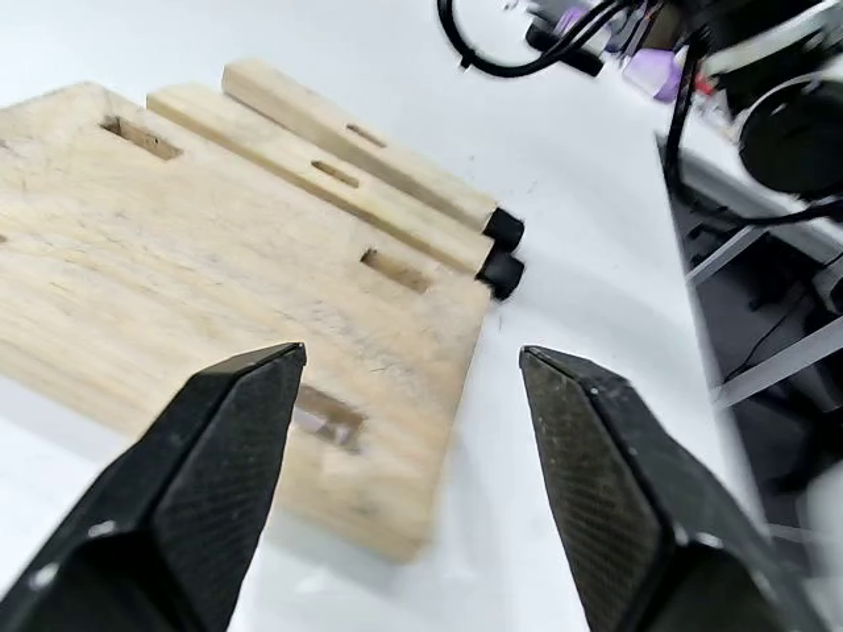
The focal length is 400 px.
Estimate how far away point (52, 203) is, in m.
0.16
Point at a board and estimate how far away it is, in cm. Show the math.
Position in the image: (253, 82)
Endpoints: (227, 67), (520, 236)
Span in pixels = √((520 - 227)² + (236 - 67)²) = 338 px
True span ≈ 22.9 cm
Depth = focal length × true span / span in pixels = 400 × 22.9 / 338 = 27.1 cm
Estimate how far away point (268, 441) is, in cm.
8.1
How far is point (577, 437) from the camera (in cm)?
6.9
